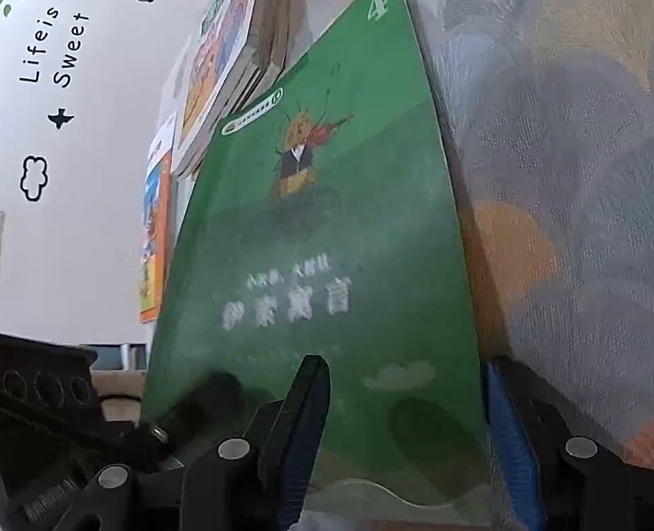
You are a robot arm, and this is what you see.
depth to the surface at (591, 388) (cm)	8.6
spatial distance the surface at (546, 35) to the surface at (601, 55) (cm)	2.0
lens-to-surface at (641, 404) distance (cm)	7.4
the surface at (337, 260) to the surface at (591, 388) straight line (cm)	10.2
